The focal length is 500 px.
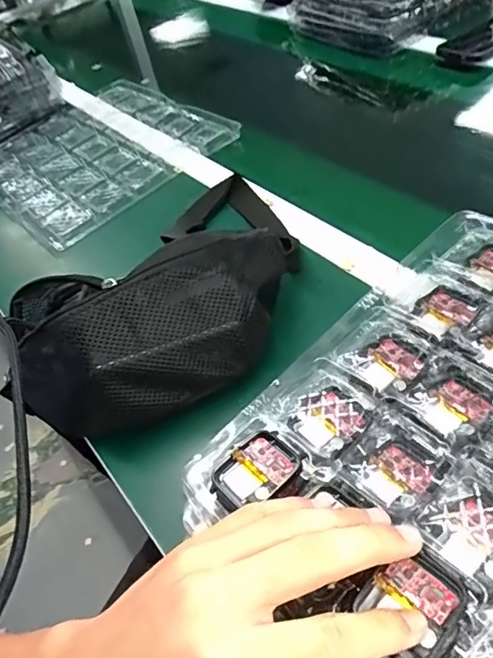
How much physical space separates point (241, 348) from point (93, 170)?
457mm

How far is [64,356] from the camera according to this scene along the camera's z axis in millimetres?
418

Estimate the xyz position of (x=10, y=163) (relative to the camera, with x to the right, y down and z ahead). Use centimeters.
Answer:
(-36.3, -25.2, 80.8)

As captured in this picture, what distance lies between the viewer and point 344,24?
883 mm

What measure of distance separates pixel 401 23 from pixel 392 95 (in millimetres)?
105

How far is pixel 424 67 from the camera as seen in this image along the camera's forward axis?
2.857 feet

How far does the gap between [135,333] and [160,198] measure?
1.138 feet

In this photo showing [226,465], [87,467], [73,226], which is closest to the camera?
[226,465]

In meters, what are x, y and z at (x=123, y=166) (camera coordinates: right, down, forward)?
(-0.175, -0.230, 0.741)

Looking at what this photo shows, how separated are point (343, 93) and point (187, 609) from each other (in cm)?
104.5

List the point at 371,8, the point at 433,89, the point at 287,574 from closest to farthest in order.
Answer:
1. the point at 287,574
2. the point at 371,8
3. the point at 433,89

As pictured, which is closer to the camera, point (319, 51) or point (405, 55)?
point (405, 55)

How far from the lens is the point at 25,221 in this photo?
0.70 meters

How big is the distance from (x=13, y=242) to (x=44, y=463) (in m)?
0.77

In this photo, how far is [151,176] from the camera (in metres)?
0.70

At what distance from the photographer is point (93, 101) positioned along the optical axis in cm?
91.0

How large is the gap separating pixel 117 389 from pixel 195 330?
0.08 m

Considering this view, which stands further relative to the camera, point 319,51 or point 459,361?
point 319,51

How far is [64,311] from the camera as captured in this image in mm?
398

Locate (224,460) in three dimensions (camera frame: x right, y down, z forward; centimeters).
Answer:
(-1.2, 7.5, 27.8)

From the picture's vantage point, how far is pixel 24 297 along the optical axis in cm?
43.7

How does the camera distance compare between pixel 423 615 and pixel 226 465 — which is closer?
pixel 423 615

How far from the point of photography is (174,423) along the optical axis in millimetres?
425
